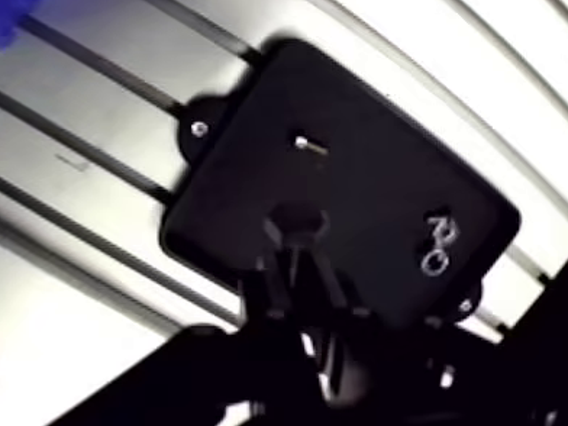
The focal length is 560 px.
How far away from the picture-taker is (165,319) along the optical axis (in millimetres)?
367

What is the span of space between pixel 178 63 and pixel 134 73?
0.027 meters

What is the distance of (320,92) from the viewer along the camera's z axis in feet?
1.044

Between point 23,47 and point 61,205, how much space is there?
0.102 meters

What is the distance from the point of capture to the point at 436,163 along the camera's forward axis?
0.344 metres

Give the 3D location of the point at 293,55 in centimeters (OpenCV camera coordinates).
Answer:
(0.7, -8.9, 30.7)

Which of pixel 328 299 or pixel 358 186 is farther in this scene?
pixel 358 186

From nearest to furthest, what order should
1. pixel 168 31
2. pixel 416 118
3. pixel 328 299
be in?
pixel 328 299, pixel 168 31, pixel 416 118

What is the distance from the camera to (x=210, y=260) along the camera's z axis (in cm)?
34.7

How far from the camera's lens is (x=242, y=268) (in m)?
0.354

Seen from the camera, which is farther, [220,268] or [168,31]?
[220,268]

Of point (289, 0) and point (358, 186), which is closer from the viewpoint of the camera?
point (289, 0)

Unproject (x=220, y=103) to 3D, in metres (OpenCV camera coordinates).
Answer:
(-0.035, -0.062, 0.312)

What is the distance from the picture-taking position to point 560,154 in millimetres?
357

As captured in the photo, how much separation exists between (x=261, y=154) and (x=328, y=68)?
0.064 metres

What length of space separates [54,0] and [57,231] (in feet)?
0.479

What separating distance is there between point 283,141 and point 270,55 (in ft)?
0.170

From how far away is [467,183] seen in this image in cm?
35.3

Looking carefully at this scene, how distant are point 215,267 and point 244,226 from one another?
3.2 cm

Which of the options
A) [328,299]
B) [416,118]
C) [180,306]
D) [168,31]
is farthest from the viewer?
[180,306]

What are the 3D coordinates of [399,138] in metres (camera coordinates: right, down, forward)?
(0.071, -0.045, 0.335)

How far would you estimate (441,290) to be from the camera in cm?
38.0

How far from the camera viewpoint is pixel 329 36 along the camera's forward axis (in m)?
0.311
